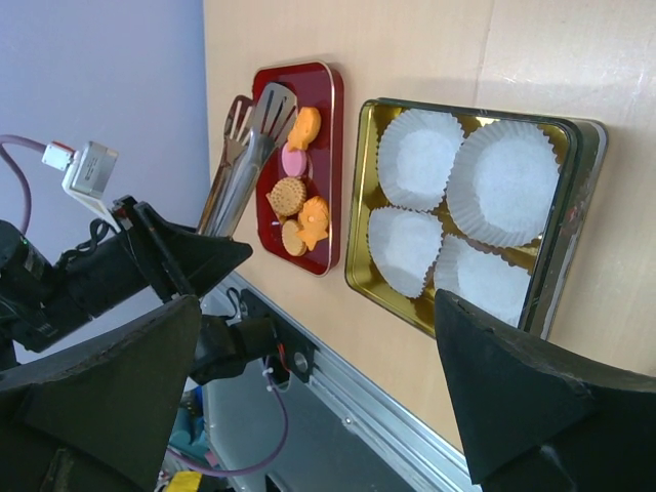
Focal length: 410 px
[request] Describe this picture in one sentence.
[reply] Seen from above a wooden table, a black robot arm holds metal tongs over a red tray of cookie-like pieces, beside a gold-lined rectangular tin with four empty white paper cups, while dark gripper fingers show in the foreground.
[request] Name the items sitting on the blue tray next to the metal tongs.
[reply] The tray is red, not blue, and it holds what look like cookies or biscuits, some orange, some tan and one pink.
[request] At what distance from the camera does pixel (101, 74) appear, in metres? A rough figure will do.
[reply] approx. 0.62m
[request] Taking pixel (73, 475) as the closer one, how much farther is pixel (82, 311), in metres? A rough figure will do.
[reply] approx. 0.26m
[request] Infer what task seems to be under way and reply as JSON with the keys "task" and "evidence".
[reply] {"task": "moving cookie-like pieces from a tray into paper-lined sections of a tin", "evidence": "a robot arm holds tongs over the pieces, and the paper cups in the tin are empty"}
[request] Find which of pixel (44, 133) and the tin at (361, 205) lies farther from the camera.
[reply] pixel (44, 133)
